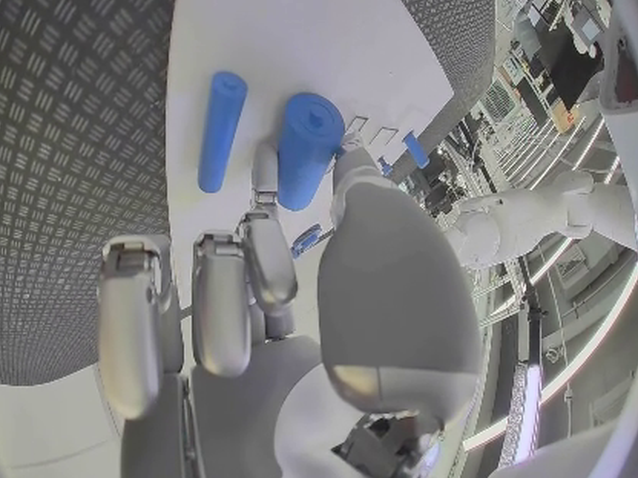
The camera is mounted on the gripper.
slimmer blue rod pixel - (221,129)
